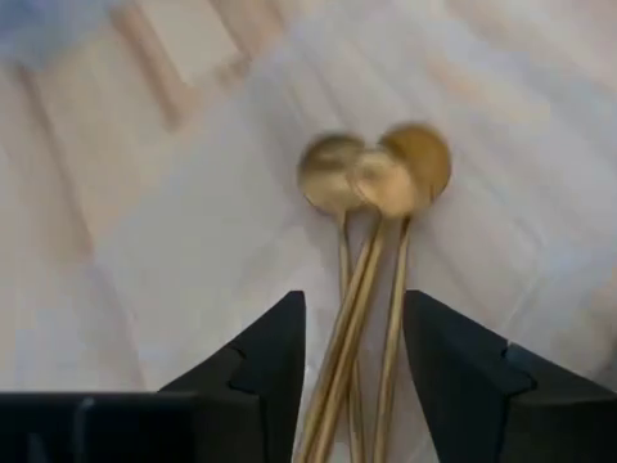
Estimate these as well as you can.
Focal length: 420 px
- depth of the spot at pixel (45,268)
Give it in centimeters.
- 24.7 centimeters
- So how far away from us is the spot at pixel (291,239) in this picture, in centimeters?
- 21.8 centimeters
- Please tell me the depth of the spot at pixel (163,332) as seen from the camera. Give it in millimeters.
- 217 millimeters
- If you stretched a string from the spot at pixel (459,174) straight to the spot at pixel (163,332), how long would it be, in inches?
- 6.8 inches
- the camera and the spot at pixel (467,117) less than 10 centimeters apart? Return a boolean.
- false
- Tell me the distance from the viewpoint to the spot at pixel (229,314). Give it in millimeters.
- 212 millimeters
